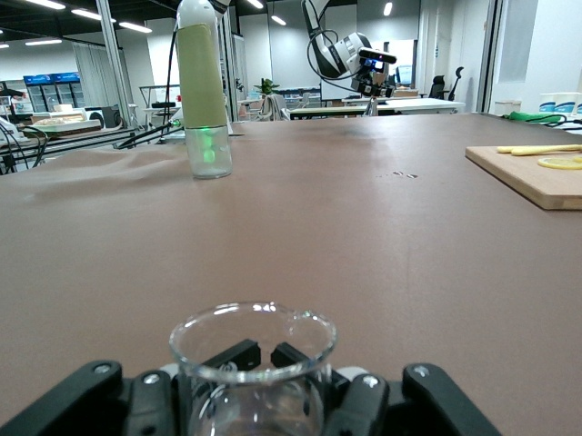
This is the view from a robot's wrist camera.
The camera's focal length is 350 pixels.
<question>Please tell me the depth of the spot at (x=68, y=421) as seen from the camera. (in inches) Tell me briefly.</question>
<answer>Looking through the camera, the spot at (x=68, y=421) is about 3.7 inches away.</answer>
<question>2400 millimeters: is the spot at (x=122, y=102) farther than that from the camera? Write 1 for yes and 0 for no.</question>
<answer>0</answer>
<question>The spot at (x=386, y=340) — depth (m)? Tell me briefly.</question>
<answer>Seen from the camera, the spot at (x=386, y=340) lies at a depth of 0.189 meters.</answer>
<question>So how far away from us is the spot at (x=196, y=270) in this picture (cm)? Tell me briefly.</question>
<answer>From the viewpoint of this photo, the spot at (x=196, y=270) is 27.8 centimeters away.</answer>
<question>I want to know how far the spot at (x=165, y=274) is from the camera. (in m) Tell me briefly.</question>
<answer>From where the picture was taken, the spot at (x=165, y=274) is about 0.273 meters away.</answer>
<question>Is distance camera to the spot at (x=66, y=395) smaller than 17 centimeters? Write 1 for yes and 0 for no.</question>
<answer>1</answer>
